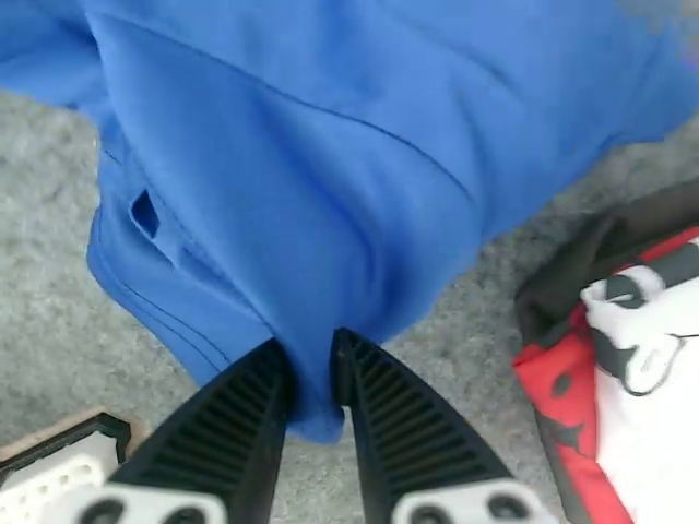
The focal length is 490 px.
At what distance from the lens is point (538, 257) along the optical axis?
21.3cm

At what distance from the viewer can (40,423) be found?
0.220m

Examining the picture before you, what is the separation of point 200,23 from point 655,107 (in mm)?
155

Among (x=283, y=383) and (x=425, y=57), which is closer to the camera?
(x=283, y=383)

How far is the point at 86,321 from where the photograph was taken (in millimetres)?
206

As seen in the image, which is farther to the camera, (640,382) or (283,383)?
(640,382)

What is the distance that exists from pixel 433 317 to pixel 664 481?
11.1cm

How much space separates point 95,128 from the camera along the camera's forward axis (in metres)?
0.183

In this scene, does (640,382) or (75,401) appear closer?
(640,382)

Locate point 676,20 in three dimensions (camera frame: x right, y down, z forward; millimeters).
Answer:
(122, -93, 188)

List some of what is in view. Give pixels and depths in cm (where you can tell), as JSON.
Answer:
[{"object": "dark garment", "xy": [568, 263], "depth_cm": 20.5}, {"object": "blue shirt", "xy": [329, 186]}]

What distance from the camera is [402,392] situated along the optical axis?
107mm

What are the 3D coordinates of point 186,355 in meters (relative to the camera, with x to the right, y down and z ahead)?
(-0.070, 0.038, 0.199)

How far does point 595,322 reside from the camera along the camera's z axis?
0.173m

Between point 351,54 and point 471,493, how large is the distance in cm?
13.8

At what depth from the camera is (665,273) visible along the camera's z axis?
0.172 m

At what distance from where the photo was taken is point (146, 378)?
21.6cm

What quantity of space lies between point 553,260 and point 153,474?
0.591 ft
